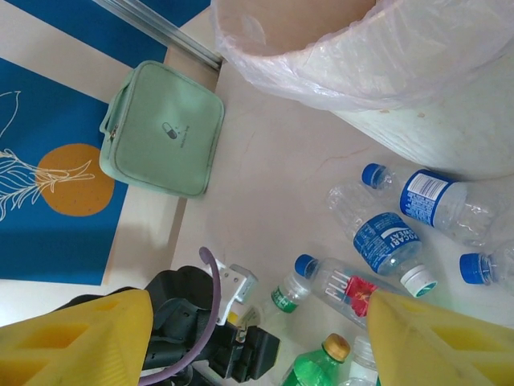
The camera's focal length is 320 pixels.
Q1. Does moving the bin at x=416, y=72 to where the round white cap at x=418, y=281 is mean moving it farther from the camera or closer to the camera?
A1. farther

Q2. Compared with 0.063 m, is the round white cap at x=418, y=281 narrower?
A2. yes

Q3. Answer farther or closer: relative to the camera, which way must the green bottle move to reach the bin at x=416, y=72?
A3. closer

Q4. Find the round white cap at x=418, y=281 in the image. Is the green bottle to the right or left of it?
A4. left

